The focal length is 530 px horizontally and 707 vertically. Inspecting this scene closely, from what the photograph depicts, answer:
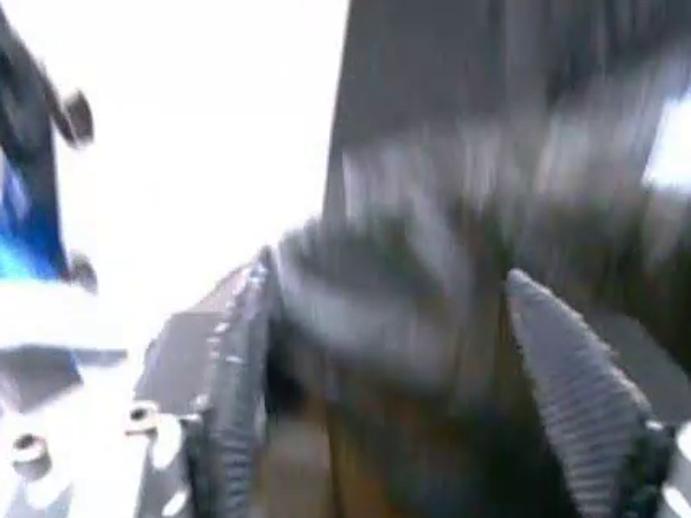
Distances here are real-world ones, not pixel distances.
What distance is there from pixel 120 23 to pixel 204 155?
134 millimetres

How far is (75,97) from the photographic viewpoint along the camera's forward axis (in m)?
0.581

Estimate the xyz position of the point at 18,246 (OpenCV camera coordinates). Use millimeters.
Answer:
(-347, -10, 540)

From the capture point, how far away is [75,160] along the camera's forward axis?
0.603m

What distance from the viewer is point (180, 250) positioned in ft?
1.833

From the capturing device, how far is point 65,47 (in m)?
0.570

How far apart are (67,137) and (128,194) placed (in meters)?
0.102

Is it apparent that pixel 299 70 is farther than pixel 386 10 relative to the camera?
Yes

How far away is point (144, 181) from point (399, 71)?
33.4cm

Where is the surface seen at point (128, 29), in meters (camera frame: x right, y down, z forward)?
(-0.217, -0.171, 0.523)

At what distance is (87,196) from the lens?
0.606m

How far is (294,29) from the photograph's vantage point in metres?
0.444

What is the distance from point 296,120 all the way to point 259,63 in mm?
50

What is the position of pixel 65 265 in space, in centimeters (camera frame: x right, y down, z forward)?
(-33.3, 0.6, 60.8)

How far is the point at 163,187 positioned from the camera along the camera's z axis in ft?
1.797

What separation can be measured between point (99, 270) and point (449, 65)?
1.557 ft

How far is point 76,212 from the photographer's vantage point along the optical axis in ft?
2.039

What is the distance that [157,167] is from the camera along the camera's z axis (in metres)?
0.546

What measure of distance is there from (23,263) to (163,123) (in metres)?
0.186
